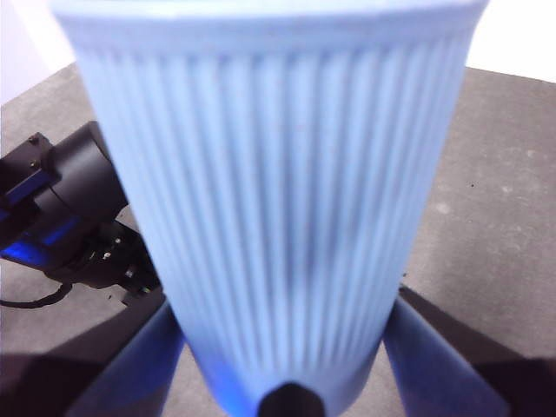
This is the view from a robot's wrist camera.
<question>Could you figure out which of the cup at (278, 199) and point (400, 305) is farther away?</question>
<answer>Point (400, 305).</answer>
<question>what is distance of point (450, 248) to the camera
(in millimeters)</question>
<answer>441 mm.</answer>
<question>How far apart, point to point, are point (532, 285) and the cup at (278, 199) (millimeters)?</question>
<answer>436 mm.</answer>
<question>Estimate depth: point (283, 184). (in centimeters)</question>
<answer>6 cm.</answer>
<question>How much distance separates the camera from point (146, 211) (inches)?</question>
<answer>3 in.</answer>
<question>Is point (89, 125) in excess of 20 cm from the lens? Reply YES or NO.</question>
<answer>YES.</answer>
